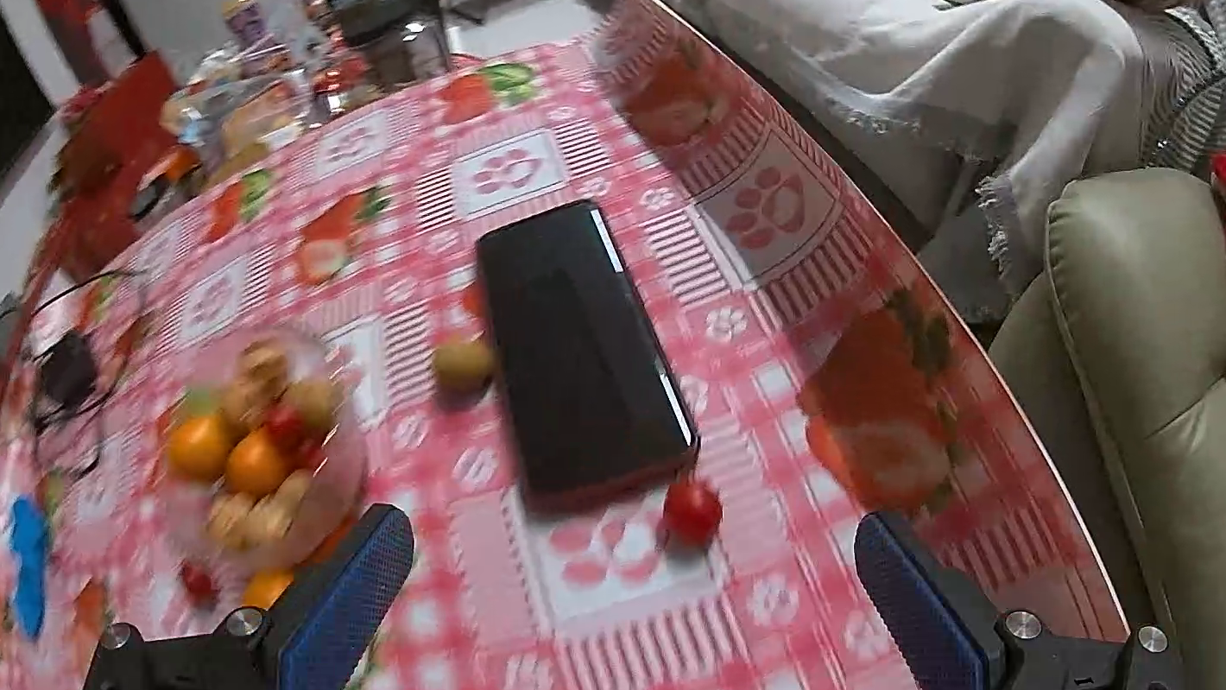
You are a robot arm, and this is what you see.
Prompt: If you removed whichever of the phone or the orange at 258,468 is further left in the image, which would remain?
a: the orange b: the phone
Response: b

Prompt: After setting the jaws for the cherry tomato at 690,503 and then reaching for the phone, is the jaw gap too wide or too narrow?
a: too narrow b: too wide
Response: a

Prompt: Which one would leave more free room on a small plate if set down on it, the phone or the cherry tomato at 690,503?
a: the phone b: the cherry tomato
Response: b

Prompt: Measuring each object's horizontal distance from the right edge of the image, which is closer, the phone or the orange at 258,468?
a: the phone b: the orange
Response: a

